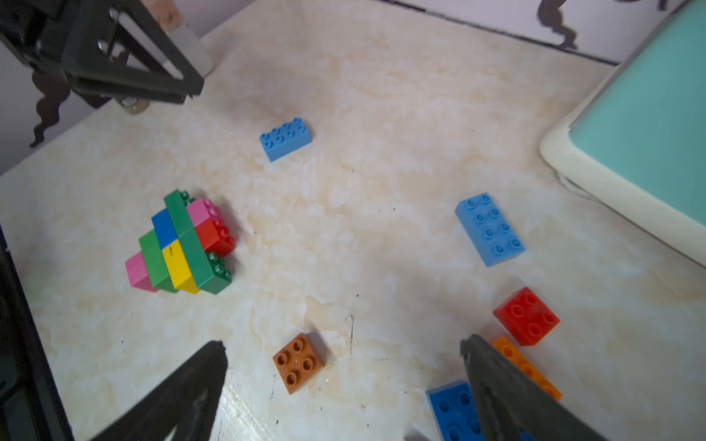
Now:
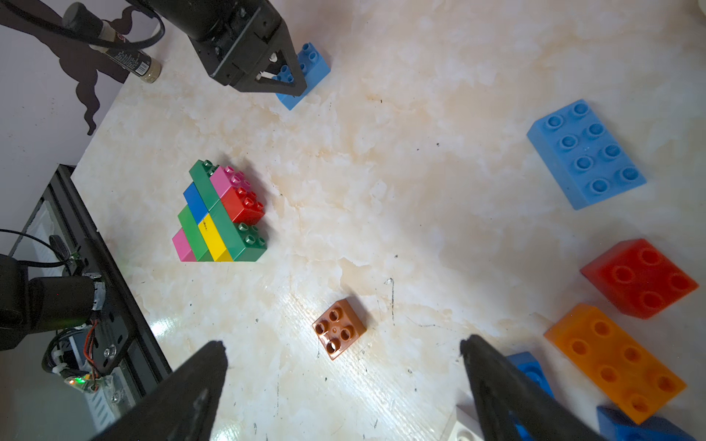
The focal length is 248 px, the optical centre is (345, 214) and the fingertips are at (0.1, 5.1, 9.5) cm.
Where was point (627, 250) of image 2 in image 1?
[519, 294]
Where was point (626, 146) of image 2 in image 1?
[512, 226]
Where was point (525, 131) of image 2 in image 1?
[453, 208]
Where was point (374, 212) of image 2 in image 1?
[340, 256]
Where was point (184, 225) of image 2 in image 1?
[144, 248]
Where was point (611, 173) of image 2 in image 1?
[506, 241]
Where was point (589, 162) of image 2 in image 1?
[492, 233]
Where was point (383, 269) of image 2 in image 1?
[345, 307]
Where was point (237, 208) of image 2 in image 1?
[211, 238]
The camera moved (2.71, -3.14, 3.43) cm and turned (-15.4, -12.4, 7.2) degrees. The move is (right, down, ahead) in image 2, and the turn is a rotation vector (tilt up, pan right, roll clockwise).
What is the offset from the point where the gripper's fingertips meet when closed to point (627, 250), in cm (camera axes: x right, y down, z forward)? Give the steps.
Match in image 1: (519, 294)
Lens distortion: small, but non-square pixels can throw off triangulation
Depth ≈ 15.0 cm
Right of the camera ≈ 17.2 cm
Down from the camera ≈ 2.1 cm
Offset = (right, down, depth) − fingertips = (17.2, 2.1, 15.0) − (0.1, 5.1, 9.5) = (17.1, -3.0, 5.5) cm
Is that point where the fingertips would close? no
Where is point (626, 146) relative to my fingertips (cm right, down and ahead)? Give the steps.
Match in image 1: (512, 226)
Lens distortion: small, but non-square pixels can throw off triangulation
Depth ≈ 17.5 cm
Right of the camera ≈ 19.9 cm
Down from the camera ≈ -4.5 cm
Offset = (right, down, depth) − fingertips = (19.9, -4.5, 17.5) − (0.1, 5.1, 9.5) = (19.8, -9.6, 8.0) cm
Is that point where the fingertips would close? no
